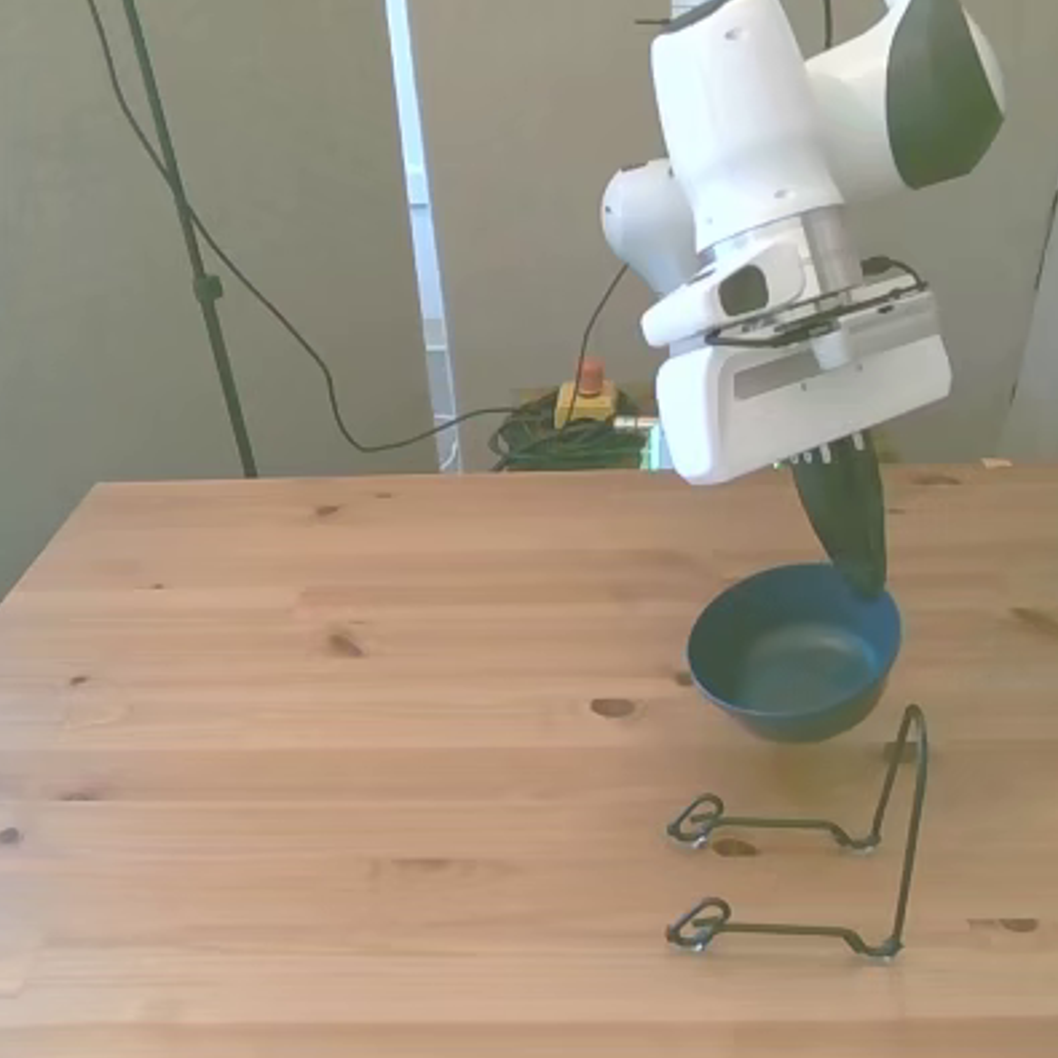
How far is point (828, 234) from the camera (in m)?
0.577
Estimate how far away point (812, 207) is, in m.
0.575
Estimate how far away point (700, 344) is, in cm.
56.7
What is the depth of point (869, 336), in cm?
62.7
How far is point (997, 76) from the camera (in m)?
0.604
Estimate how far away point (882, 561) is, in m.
0.633
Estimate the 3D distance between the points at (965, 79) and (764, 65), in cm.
12.0
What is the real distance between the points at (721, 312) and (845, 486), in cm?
13.6
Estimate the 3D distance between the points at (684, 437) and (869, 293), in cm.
15.3
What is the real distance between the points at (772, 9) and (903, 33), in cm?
8.4
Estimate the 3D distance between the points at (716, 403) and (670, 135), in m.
0.158
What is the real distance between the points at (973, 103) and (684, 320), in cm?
21.1
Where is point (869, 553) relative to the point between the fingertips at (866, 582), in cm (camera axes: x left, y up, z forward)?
0.1, 1.8, -0.9
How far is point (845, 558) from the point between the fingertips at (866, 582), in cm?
2.3
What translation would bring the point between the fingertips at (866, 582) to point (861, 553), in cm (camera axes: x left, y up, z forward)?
0.8, 1.8, -1.6
